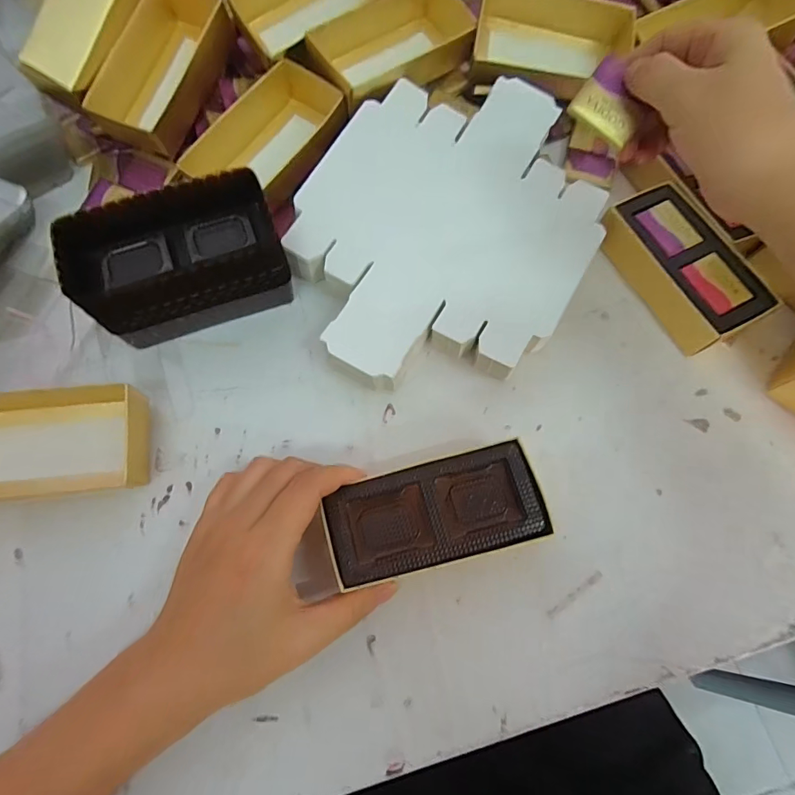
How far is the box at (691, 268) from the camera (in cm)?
30.4
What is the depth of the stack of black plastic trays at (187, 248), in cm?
27.3
